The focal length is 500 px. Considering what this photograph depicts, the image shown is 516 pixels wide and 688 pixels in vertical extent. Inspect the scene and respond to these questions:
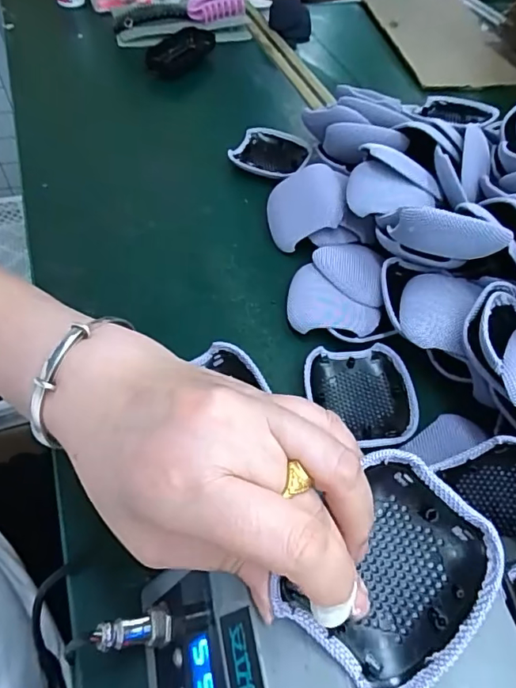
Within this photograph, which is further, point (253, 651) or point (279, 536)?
point (253, 651)

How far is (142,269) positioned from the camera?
48.5 centimetres

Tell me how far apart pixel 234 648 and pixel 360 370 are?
8.70 inches

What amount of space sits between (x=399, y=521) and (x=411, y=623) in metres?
0.04

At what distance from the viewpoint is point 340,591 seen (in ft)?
0.55

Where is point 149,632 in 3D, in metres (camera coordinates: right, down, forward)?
(-0.053, 0.140, 0.258)

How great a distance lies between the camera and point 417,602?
0.21 meters

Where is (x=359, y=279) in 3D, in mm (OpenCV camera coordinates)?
(85, -55, 410)

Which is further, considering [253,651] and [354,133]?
[354,133]

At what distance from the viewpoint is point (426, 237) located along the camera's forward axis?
0.37 meters

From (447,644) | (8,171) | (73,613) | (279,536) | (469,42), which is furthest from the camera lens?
(8,171)

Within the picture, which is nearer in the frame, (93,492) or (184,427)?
(184,427)

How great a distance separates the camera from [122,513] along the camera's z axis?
0.20 m

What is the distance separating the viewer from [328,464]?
177mm

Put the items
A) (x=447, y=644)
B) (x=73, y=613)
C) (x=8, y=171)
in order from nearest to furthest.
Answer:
1. (x=447, y=644)
2. (x=73, y=613)
3. (x=8, y=171)

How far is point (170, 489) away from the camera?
16.7 cm

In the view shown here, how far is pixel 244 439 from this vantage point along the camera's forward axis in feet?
0.58

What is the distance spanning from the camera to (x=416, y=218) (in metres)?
0.34

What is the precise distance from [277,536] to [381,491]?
0.07m

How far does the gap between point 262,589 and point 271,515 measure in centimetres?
5.9

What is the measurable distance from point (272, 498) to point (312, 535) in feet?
0.06

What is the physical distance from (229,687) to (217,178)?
0.45 m

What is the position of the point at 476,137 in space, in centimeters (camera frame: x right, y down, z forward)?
(19.5, -18.5, 42.5)
